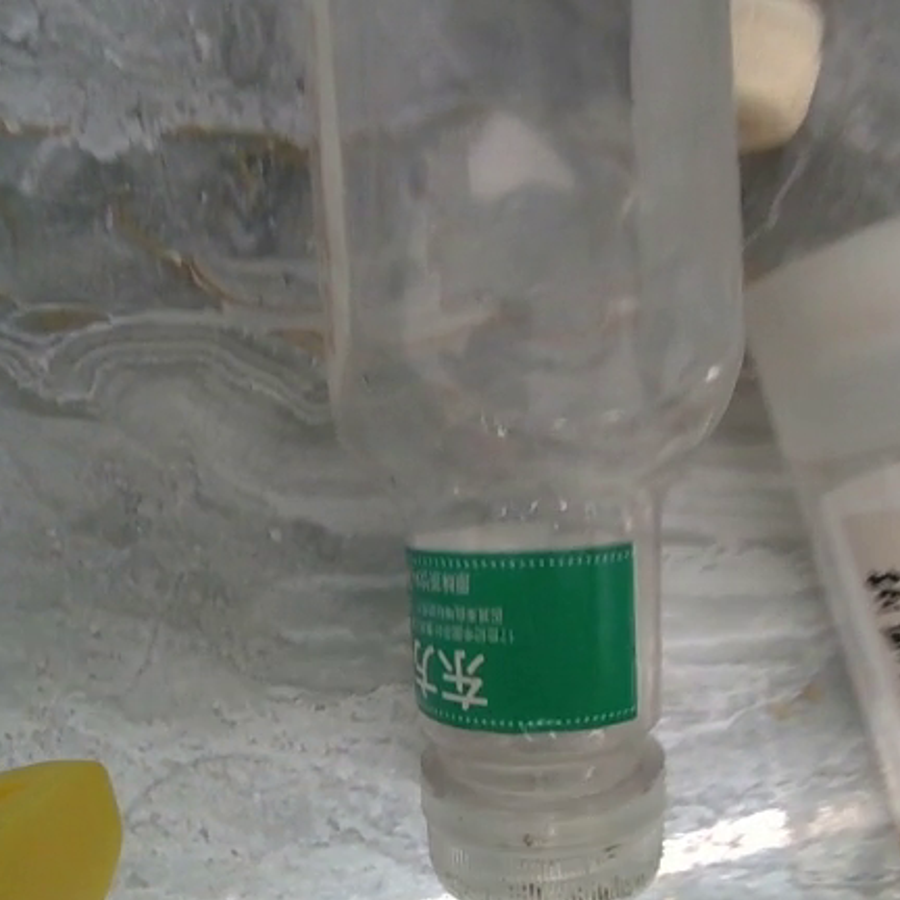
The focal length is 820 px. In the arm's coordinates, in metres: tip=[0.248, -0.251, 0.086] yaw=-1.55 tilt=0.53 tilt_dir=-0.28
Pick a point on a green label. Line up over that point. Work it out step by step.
Green label: pixel (526, 638)
Going straight down, the gripper lands at: (476, 749)
Gap right in the picture: about 0.006 m
Gap up in the picture: about 0.016 m
Picture right, in the arm's axes = (cos(yaw), sin(yaw)) = (cos(-1.55), sin(-1.55)) = (0.021, -1.000)
Picture up, in the arm's axes = (-sin(yaw), cos(yaw)) = (1.000, 0.021)
Move = gap right * picture right + gap up * picture up = 0.006 * (0.021, -1.000) + 0.016 * (1.000, 0.021) = (0.016, -0.006) m
Goal = tip + move = (0.248, -0.251) + (0.016, -0.006) = (0.264, -0.257) m
Length of the move = sqrt(0.016^2 + (-0.006)^2) = 0.017 m
Lined up before moving (within 0.02 m)? 0.017 < 0.02, so yes
